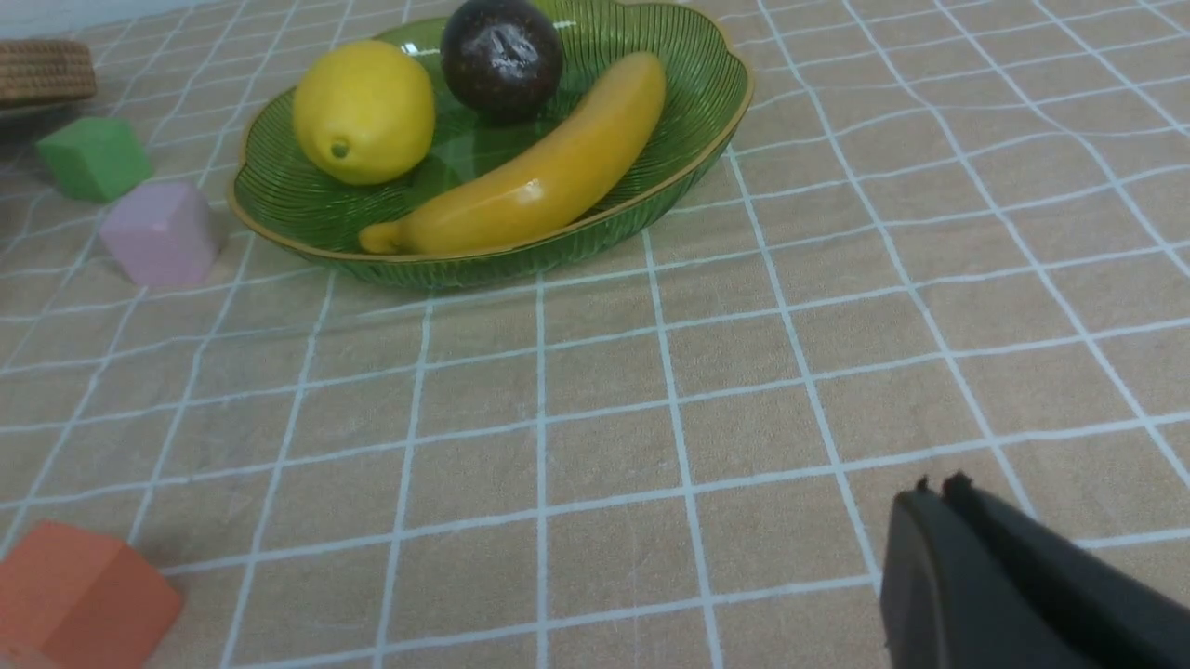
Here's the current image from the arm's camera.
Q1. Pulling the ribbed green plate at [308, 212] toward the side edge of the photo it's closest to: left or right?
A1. left

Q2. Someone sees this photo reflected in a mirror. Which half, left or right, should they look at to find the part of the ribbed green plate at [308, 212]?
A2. right

